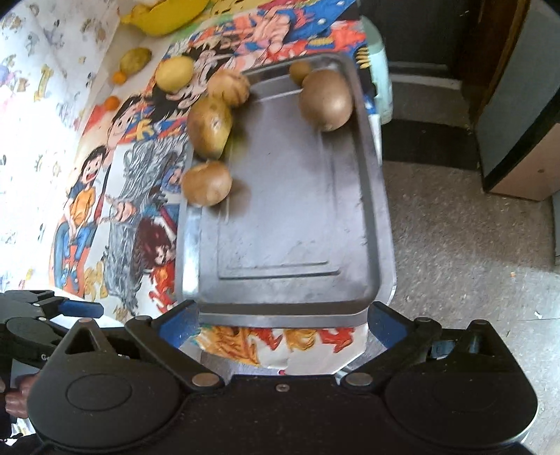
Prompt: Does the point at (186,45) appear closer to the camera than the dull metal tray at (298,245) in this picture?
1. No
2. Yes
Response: 1

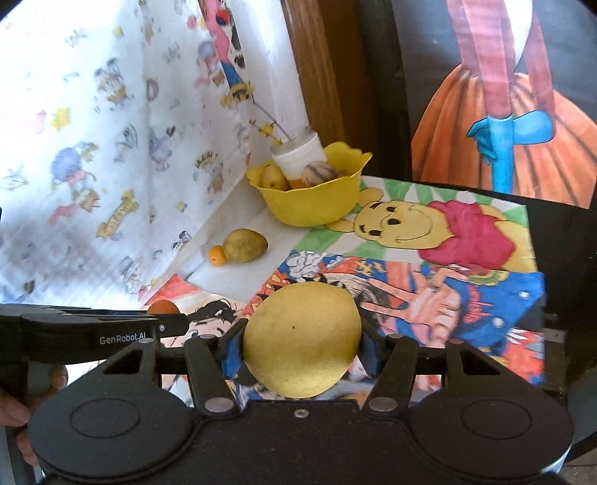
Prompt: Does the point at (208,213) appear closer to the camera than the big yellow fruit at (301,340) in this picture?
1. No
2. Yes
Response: 1

